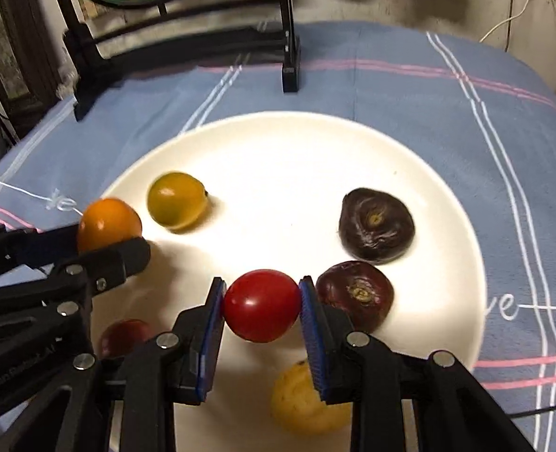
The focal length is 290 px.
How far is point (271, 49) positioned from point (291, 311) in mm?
344

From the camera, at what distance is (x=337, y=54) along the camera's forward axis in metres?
0.341

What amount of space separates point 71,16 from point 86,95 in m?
0.147

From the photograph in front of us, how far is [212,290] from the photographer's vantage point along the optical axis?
0.106 metres

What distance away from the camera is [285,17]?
290mm

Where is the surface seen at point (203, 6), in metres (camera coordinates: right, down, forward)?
(-0.093, -0.284, 0.288)

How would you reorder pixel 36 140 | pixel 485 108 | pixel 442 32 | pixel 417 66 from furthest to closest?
pixel 442 32, pixel 36 140, pixel 417 66, pixel 485 108

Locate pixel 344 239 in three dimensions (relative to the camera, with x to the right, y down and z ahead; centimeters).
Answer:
(3.9, 0.8, 16.8)

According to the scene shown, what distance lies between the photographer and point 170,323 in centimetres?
15.9

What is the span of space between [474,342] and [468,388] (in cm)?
7.2

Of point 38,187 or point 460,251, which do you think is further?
point 38,187

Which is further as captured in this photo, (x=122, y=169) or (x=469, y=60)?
(x=469, y=60)

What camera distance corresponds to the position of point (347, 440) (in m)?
0.107

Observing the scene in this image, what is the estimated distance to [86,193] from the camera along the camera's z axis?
24.0 cm

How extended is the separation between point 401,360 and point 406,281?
0.307 feet

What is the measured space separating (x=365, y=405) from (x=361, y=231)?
115 mm

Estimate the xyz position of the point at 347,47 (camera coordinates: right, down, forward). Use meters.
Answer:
(0.104, -0.254, 0.351)

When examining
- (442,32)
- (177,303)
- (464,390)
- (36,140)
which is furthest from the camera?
(442,32)

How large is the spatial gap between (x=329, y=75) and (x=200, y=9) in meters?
0.193

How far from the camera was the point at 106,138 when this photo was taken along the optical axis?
29.3cm

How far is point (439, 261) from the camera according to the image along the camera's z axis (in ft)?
0.494

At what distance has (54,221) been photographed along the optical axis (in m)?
0.215

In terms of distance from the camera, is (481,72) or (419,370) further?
(481,72)
